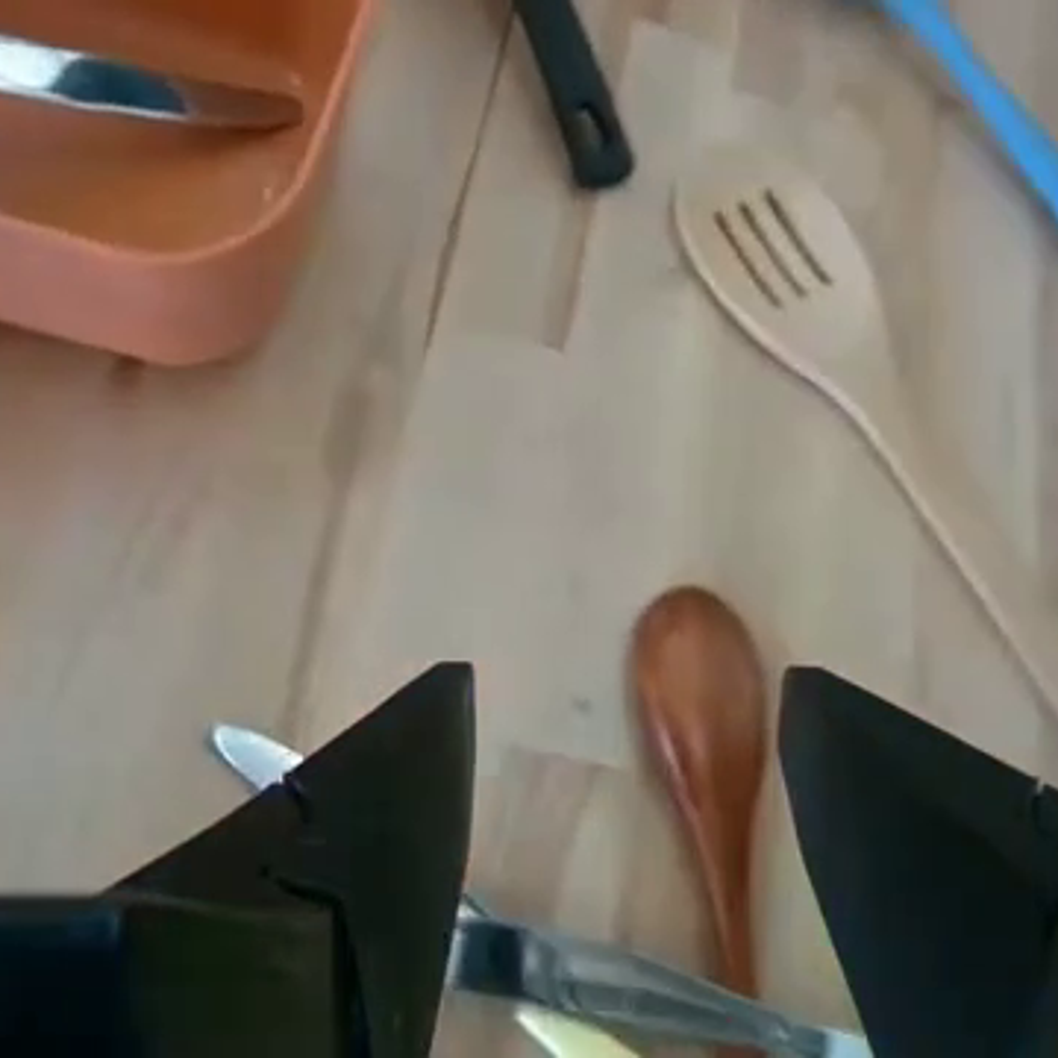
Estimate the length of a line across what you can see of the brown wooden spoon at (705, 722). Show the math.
Actual span ≈ 10.7 cm
Endpoints: (676, 590), (757, 957)
Apparent span = √((757 − 676)² + (957 − 590)²) = 376 px
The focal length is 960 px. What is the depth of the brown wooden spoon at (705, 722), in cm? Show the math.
Depth = focal length × actual span ÷ apparent span = 960 × 10.7 ÷ 376 = 27.3 cm
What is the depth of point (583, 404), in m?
0.31
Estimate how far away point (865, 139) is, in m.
0.38
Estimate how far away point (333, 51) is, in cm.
30.1
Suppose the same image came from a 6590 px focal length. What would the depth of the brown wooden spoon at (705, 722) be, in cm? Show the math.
Depth = focal length × actual span ÷ apparent span = 6590 × 10.7 ÷ 376 = 187.5 cm
